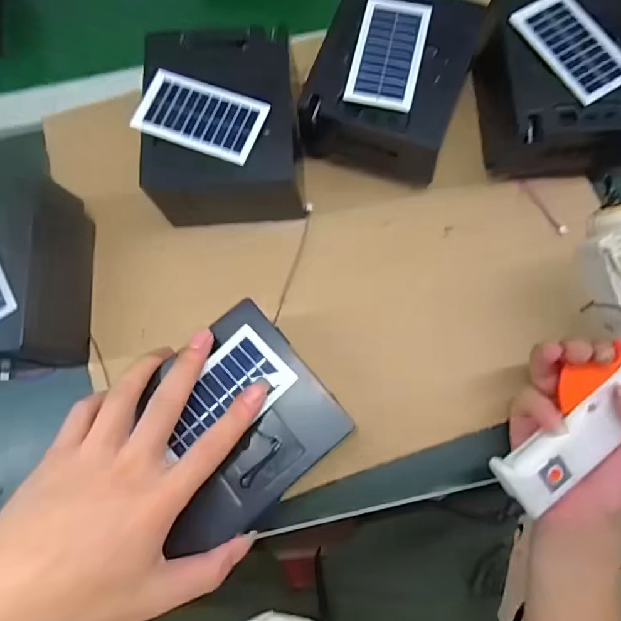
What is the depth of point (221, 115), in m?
0.36
